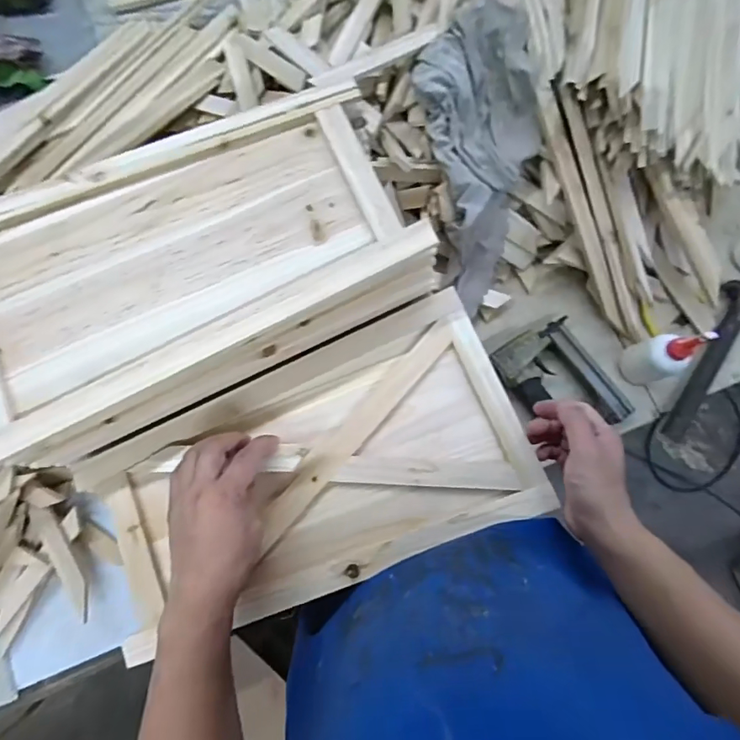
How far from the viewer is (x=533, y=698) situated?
26.4cm

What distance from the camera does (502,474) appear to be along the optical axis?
0.506 metres

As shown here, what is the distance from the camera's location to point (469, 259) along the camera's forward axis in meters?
0.715

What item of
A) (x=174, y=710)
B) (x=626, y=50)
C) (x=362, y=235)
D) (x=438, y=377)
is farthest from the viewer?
(x=626, y=50)

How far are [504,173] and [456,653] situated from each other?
59.1 cm

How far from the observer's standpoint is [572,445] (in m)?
0.449

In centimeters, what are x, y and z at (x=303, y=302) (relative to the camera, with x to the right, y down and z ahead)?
(-6.5, -6.6, 47.4)

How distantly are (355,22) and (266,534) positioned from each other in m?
0.693

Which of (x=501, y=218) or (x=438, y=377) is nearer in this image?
(x=438, y=377)

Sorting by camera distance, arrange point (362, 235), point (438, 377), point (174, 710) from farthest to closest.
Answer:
point (438, 377)
point (362, 235)
point (174, 710)

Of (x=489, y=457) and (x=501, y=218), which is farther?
(x=501, y=218)

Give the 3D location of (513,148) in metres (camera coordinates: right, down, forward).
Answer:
(0.200, -0.309, 0.676)

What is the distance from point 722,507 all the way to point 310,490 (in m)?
1.266

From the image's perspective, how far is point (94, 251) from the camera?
1.583 feet

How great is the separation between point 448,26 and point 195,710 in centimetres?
80.2

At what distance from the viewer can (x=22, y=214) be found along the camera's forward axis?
493 mm

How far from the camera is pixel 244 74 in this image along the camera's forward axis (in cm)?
72.0

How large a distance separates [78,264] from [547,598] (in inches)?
20.48

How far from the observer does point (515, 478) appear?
502 mm

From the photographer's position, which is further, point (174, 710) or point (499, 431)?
point (499, 431)

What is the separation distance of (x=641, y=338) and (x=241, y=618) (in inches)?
25.74

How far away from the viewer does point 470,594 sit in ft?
1.193

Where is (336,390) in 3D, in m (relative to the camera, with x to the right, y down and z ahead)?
(-0.036, 0.023, 0.532)
